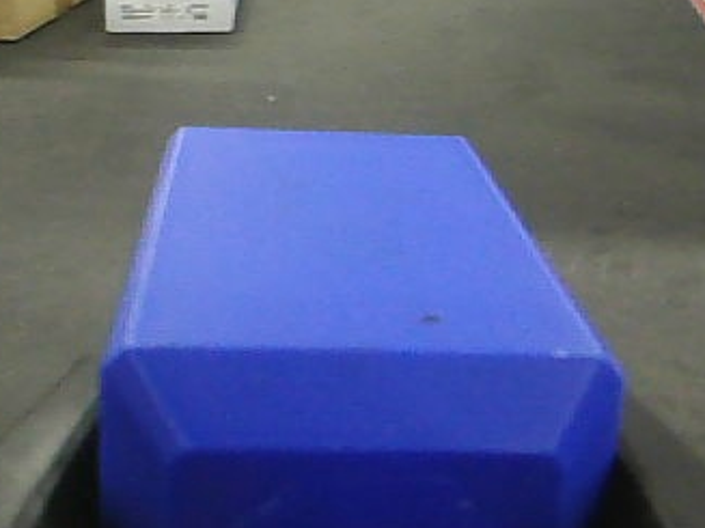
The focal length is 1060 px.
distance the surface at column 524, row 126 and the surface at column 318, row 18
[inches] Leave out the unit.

15.7

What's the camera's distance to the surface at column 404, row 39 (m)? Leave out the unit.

1.158

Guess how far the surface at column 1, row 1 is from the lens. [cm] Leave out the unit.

110.6

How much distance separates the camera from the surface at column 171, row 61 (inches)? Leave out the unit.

42.4

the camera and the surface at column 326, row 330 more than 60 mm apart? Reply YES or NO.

YES

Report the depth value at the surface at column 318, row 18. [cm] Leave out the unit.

123.5

